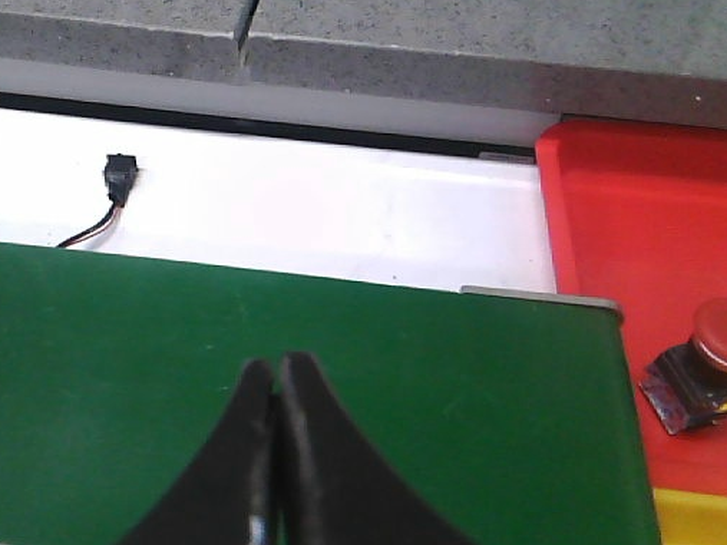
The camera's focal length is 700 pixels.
- Looking at the image, how far left or right of the fingertips is the green belt at (106, 365) in cm?
- 8.2 centimetres to the left, approximately.
- What's the along-axis gap between the gripper tips and the green belt at (106, 365) in cm?
- That'd be 19.0 centimetres.
